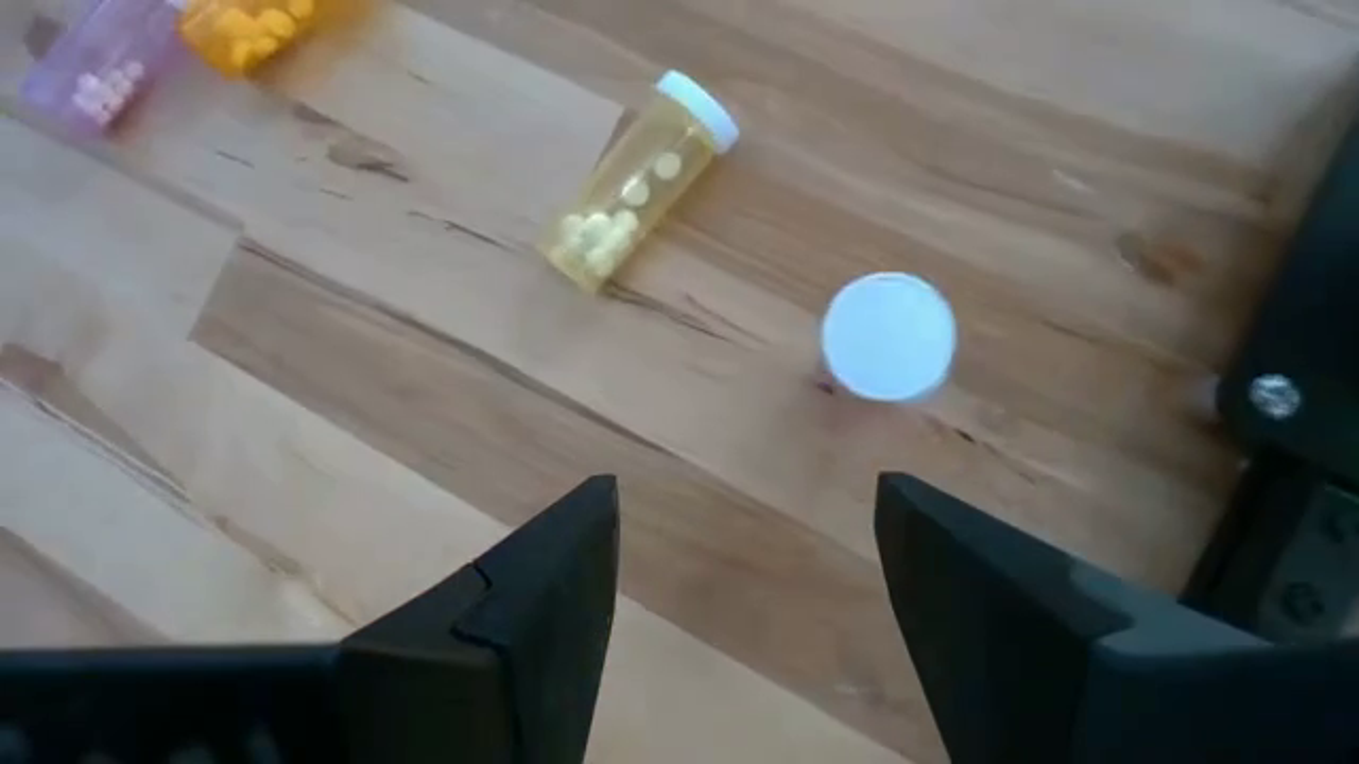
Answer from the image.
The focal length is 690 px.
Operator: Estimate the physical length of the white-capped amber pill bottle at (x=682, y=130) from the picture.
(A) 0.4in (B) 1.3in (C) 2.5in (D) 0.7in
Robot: C
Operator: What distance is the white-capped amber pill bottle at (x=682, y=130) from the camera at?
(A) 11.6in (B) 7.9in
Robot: B
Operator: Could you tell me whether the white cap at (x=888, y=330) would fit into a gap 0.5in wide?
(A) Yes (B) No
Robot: B
